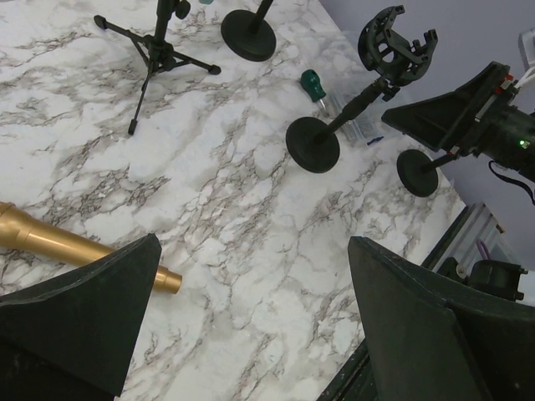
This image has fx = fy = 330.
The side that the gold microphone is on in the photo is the left.
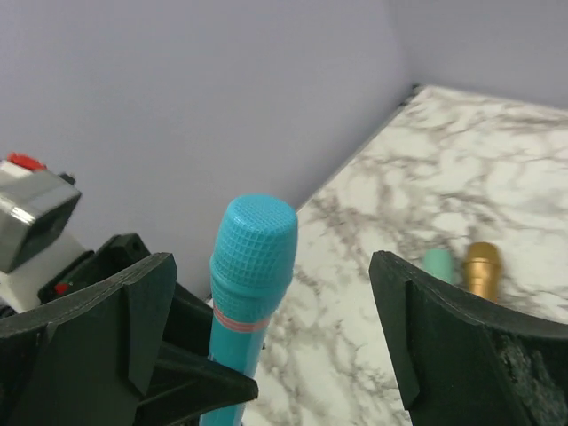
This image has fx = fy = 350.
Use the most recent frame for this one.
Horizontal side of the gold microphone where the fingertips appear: left
